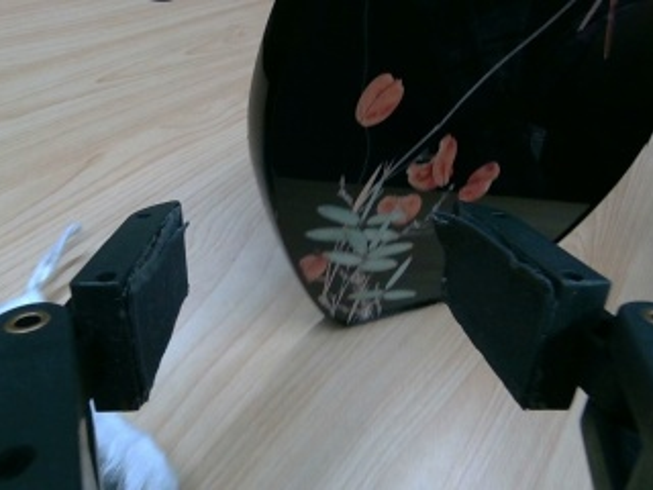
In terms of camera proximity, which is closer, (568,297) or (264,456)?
(568,297)

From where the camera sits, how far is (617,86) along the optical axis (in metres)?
0.175

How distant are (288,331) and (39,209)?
0.140 metres

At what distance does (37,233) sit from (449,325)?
0.211 metres

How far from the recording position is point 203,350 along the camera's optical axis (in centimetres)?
18.9

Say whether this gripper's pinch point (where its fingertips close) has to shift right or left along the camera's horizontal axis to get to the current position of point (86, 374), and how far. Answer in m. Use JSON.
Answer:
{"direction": "left", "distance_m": 0.033}

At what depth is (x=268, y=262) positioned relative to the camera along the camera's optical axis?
8.99 inches

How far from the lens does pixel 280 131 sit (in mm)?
129

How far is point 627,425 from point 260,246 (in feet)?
0.607

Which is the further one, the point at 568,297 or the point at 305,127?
the point at 305,127

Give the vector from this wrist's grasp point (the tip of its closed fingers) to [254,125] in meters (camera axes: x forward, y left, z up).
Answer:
(0.026, 0.017, 0.032)

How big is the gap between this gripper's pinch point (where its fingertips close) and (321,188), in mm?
44

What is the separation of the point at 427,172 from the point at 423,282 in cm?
6.8

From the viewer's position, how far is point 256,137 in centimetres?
13.5

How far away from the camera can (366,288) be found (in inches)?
7.81

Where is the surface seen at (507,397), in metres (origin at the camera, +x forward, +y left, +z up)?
(0.216, -0.084, -0.072)

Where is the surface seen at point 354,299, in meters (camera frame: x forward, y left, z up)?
(0.200, -0.012, -0.024)

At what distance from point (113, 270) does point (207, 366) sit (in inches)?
4.85

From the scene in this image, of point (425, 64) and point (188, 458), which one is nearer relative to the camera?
point (425, 64)

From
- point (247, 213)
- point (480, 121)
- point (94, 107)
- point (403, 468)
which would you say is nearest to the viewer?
point (480, 121)

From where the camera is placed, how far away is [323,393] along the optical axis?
7.58 inches

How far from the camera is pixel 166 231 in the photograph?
92 mm

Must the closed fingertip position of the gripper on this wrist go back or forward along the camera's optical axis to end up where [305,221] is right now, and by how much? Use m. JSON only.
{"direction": "forward", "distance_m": 0.048}

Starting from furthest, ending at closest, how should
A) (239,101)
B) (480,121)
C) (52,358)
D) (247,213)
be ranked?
(239,101), (247,213), (480,121), (52,358)

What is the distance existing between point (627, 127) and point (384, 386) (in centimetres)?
14.8

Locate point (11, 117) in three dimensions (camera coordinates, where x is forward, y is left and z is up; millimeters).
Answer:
(245, 186, 76)

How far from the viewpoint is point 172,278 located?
0.095m
